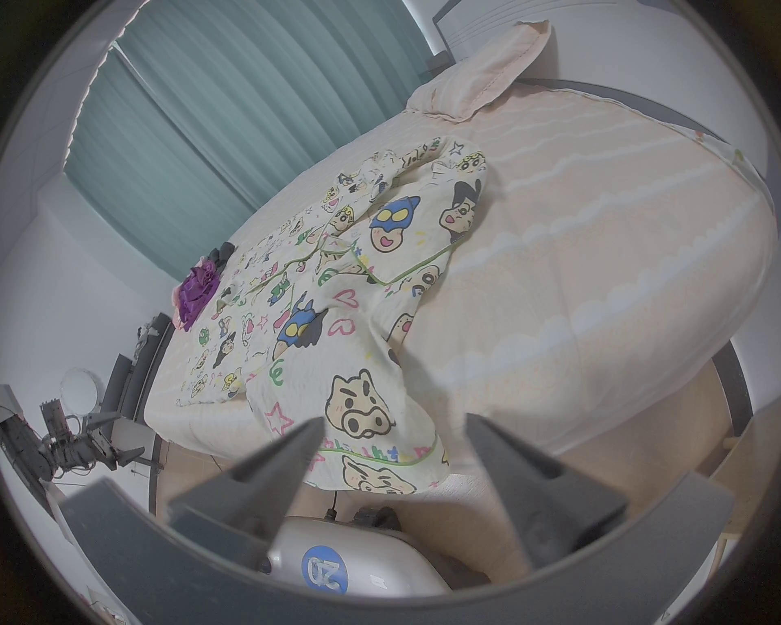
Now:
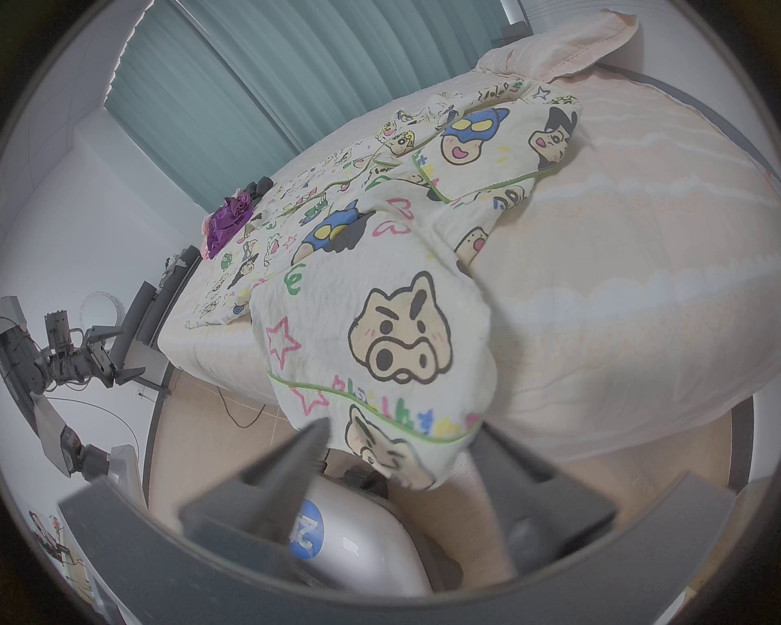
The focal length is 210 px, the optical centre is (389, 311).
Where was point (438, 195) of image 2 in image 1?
[375, 279]
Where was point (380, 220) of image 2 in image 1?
[332, 320]
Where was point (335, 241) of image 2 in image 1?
[302, 337]
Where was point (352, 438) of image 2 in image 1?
[349, 478]
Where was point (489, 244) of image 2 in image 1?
[414, 324]
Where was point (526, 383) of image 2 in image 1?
[453, 423]
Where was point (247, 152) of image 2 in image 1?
[205, 214]
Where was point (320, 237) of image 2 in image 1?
[290, 334]
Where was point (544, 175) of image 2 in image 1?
[457, 244]
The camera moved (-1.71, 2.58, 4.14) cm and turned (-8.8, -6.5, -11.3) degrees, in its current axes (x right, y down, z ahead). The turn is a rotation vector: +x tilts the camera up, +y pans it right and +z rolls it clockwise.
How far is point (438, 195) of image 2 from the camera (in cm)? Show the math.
Match in image 1: (375, 279)
Lens distortion: too large to triangulate
Depth by eye ~ 12.7 cm
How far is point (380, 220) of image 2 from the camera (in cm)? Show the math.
Match in image 1: (332, 320)
Lens distortion: small
With the camera's turn undone = (332, 320) rotated by (8.8, 6.5, 11.3) degrees = (359, 279)
Disparity in y = 279 - 220 = 59 px
Pixels from centre = 279 - 311 = -32 px
Depth = (focal length * move down - pixels from centre * move ahead) / disparity = (210 * 2.58 - (-32) * 4.14) / 59 = (541.8 - (-132.48)) / 59 = 674.28 / 59 = 11.4 cm
